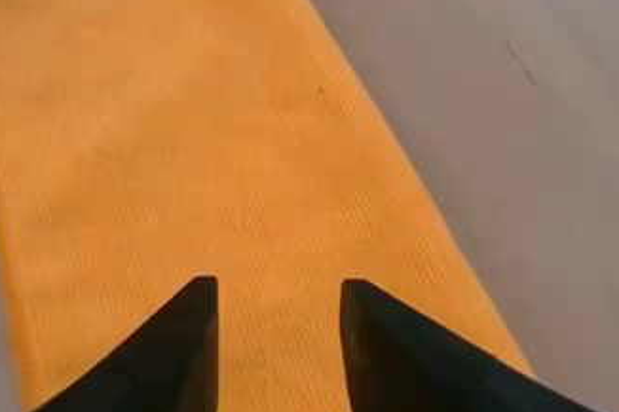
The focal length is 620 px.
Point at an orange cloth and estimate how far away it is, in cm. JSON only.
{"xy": [192, 154], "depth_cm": 23.2}
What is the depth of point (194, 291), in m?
0.10
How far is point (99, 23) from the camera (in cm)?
26.4
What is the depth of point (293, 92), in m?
0.24
